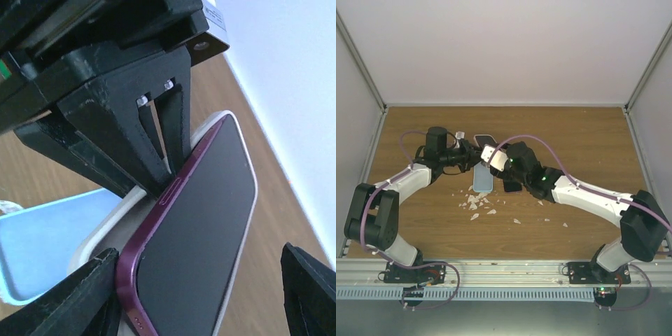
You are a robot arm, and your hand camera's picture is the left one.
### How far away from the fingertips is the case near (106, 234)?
1.4 in

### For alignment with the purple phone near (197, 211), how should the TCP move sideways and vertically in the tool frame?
left by 0.1 in and up by 0.0 in

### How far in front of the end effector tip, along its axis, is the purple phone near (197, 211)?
1.2 in

